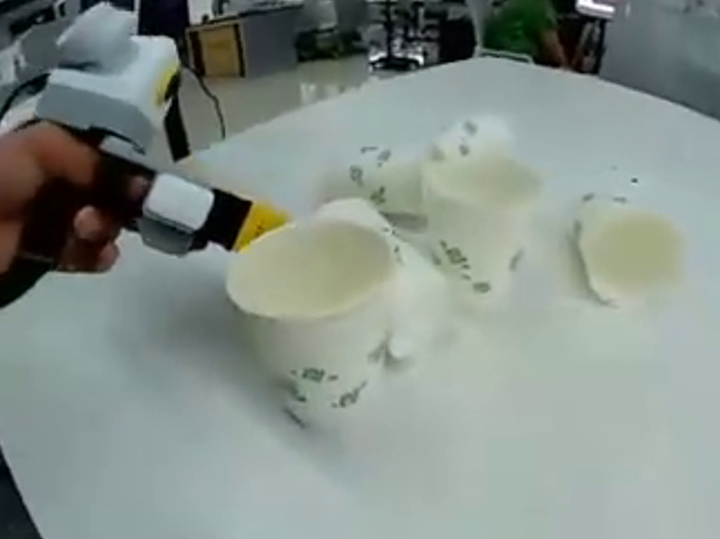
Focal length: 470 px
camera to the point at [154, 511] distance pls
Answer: 7.8 inches.
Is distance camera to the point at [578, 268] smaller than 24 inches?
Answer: Yes.
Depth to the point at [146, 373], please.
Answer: 11.0 inches.
